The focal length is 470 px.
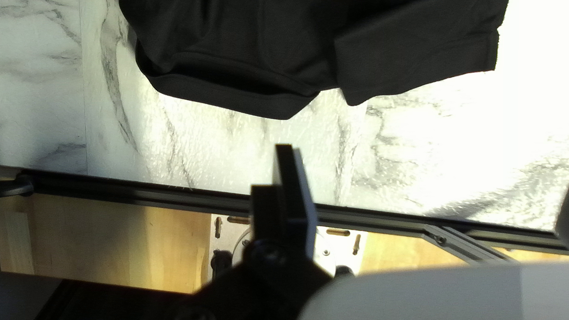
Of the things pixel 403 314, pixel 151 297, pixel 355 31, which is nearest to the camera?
pixel 403 314

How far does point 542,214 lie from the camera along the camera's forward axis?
557 mm

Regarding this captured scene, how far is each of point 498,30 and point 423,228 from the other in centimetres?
22.3

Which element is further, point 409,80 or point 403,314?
point 409,80

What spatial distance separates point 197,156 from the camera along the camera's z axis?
0.53 metres

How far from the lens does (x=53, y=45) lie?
0.48m

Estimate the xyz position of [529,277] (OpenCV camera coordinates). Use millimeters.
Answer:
(39, 19, 79)

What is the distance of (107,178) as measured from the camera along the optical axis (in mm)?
544

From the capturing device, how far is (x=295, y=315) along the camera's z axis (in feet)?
0.29

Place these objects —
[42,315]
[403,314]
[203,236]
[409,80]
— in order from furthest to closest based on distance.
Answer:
[42,315] → [203,236] → [409,80] → [403,314]

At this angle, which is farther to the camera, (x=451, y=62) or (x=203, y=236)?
(x=203, y=236)

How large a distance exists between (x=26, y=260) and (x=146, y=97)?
29.9 cm

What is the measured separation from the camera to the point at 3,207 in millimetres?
569

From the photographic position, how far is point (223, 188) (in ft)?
1.80

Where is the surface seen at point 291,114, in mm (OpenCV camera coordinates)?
(6, -47, 491)

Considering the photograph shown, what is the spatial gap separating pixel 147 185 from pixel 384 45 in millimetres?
304

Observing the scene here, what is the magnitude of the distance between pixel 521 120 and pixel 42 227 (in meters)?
0.57

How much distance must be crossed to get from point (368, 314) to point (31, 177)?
0.56 metres

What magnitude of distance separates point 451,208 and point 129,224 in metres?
0.38

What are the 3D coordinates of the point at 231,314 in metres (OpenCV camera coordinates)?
(-0.011, 0.031, 0.093)

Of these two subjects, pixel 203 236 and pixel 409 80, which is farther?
pixel 203 236

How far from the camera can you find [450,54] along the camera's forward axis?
1.529 feet

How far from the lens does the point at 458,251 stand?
1.764 ft
